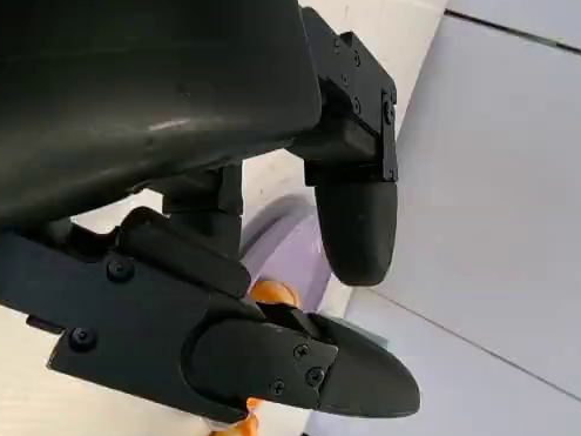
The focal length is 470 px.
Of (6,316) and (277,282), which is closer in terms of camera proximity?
(6,316)

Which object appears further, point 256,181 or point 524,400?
point 524,400

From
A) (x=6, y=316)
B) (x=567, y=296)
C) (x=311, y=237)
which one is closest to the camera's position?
(x=6, y=316)

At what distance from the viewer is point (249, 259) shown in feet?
1.034

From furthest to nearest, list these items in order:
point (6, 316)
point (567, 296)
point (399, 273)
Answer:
point (399, 273) → point (567, 296) → point (6, 316)

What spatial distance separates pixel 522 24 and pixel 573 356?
403mm

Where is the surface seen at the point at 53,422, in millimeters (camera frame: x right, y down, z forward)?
(-116, 101, 228)

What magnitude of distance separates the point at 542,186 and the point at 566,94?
103mm

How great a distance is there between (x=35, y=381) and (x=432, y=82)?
51.0cm

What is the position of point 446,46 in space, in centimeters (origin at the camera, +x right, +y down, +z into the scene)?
(18.2, -20.0, 53.6)

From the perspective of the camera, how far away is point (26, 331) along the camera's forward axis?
192 millimetres

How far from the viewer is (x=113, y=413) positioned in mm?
275

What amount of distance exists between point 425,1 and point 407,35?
0.130 ft

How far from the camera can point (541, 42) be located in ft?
1.571

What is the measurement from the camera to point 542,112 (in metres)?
0.495

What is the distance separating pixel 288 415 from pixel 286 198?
0.455 meters

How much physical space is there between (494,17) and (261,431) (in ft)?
1.880

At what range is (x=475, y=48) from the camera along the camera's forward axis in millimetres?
519

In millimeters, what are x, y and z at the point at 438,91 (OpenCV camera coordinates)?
(179, -154, 556)

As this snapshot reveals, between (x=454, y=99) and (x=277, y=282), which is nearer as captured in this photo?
(x=277, y=282)

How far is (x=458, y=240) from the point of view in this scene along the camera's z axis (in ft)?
1.945

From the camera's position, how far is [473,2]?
51.1 centimetres

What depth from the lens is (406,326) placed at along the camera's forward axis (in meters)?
0.678
